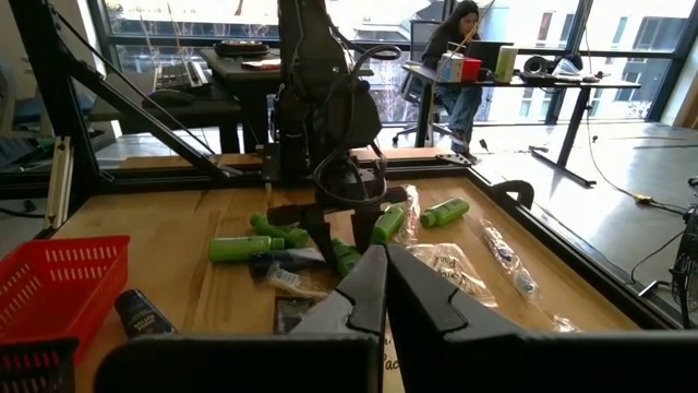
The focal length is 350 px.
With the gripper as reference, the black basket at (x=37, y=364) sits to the left.
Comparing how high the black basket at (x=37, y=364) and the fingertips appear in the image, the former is lower.
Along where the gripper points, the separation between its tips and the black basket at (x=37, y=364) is 12.5 centimeters.
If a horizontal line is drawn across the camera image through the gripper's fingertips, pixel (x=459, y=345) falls below it.
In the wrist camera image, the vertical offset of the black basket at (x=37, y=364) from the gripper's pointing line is 17.6 centimeters down.
